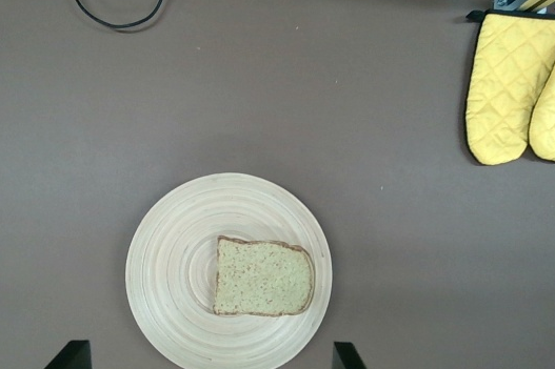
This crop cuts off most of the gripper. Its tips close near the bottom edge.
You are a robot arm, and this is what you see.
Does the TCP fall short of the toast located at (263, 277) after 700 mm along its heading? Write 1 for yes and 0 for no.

0

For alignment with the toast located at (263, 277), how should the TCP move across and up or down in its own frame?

Shift 0.049 m right and 0.071 m down.

